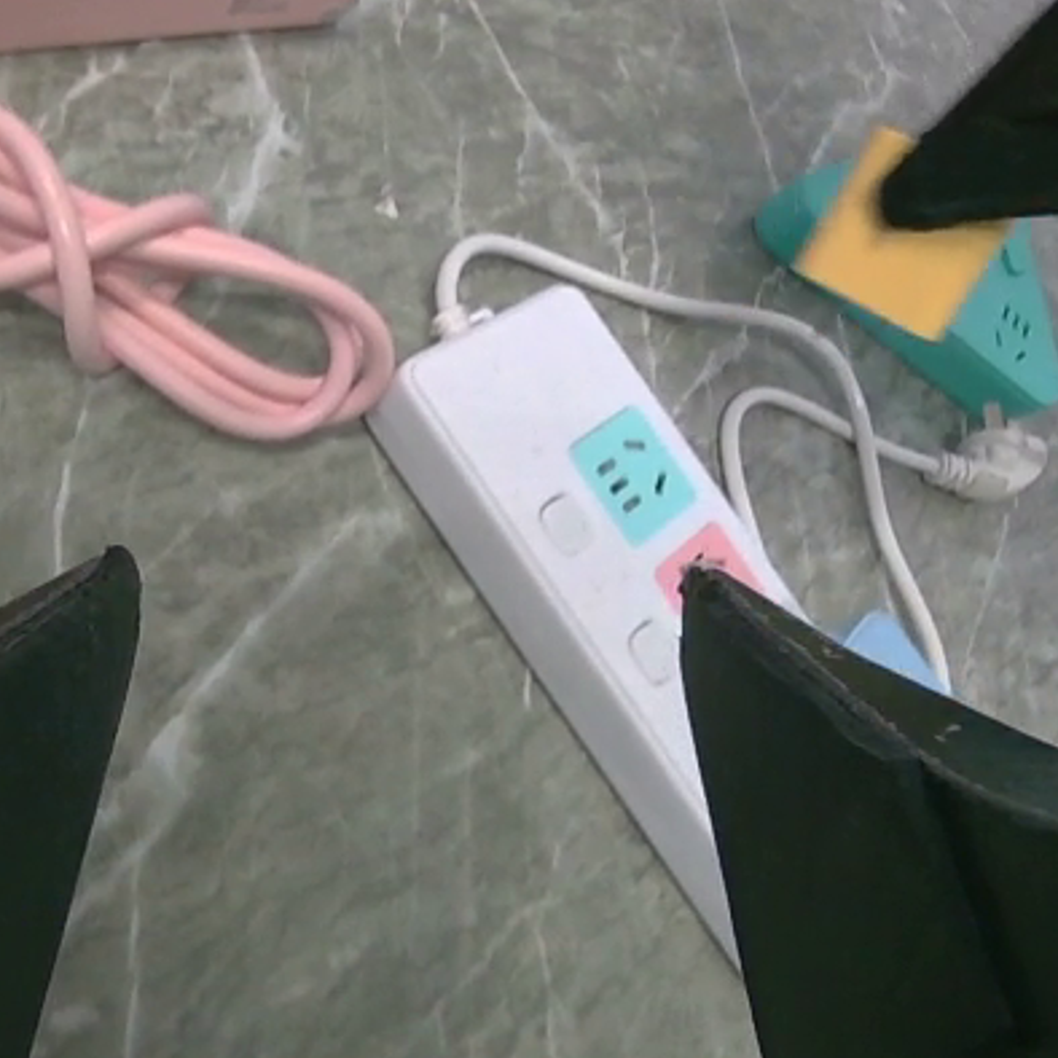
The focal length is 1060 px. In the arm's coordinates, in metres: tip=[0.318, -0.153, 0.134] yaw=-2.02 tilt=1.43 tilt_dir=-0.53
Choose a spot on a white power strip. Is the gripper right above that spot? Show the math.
White power strip: pixel (567, 492)
Going straight down, the gripper lands at: (174, 763)
Gap right in the image ~ 0.089 m
Gap up in the image ~ 0.080 m
Image right, in the arm's axes = (cos(yaw), sin(yaw)) = (cos(-2.02), sin(-2.02)) = (-0.434, -0.901)
Image up, in the arm's axes = (-sin(yaw), cos(yaw)) = (0.901, -0.434)
Move = gap right * image right + gap up * image up = 0.089 * (-0.434, -0.901) + 0.080 * (0.901, -0.434) = (0.033, -0.115) m
Target = tip + move = (0.318, -0.153) + (0.033, -0.115) = (0.351, -0.268) m
Length of the move = sqrt(0.033**2 + (-0.115)**2) = 0.120 m
Lined up (within 0.02 m)? 0.120 >= 0.02, so no
